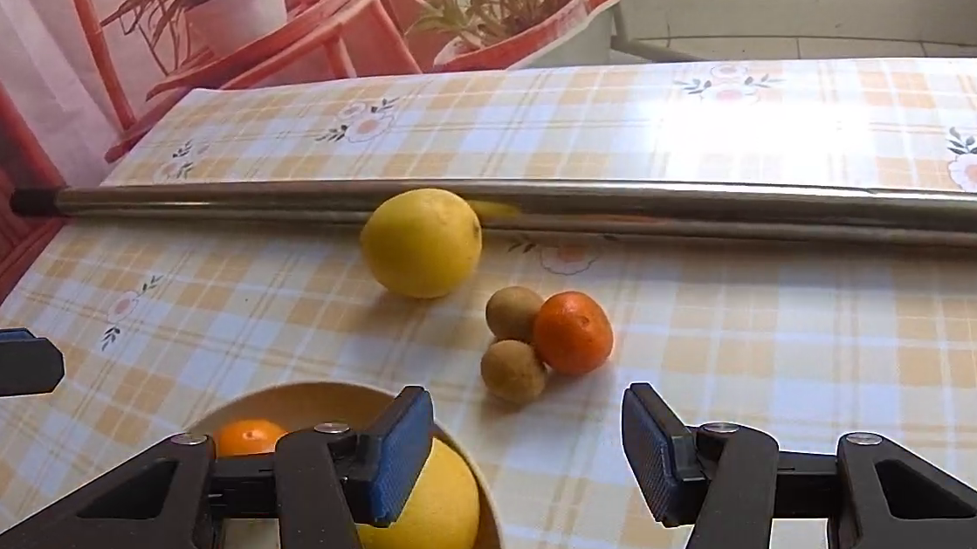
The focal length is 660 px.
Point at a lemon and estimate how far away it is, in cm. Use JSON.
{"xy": [422, 239], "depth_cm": 30.9}
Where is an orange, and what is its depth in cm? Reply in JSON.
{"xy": [572, 334], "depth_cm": 26.8}
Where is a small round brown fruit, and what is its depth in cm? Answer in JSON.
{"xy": [513, 374], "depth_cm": 27.1}
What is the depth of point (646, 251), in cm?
32.7
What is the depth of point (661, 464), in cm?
10.0
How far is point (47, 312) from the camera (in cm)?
42.8
